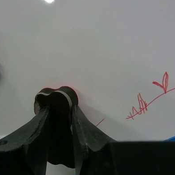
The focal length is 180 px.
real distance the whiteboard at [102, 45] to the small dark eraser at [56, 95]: 6.0 cm
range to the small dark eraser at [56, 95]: 14.5 cm
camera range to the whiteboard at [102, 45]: 15.9 cm
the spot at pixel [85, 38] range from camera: 15.6 cm
